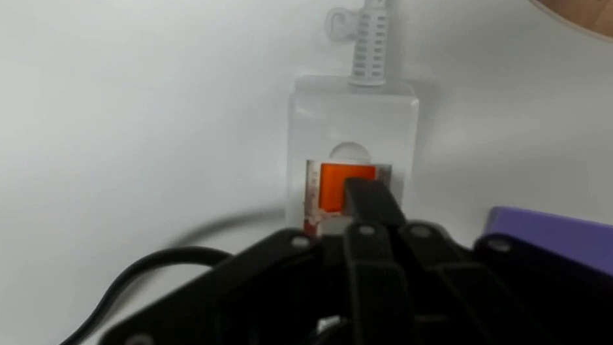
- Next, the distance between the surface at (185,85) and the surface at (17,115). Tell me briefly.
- approx 3.4 inches
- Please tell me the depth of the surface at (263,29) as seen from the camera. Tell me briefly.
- Maybe 8.2 inches.
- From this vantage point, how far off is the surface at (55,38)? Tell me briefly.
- It's about 8.4 inches away.
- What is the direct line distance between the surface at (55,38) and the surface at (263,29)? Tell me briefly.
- The distance is about 3.8 inches.
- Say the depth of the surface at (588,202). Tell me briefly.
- The camera is 9.1 inches from the surface at (588,202).
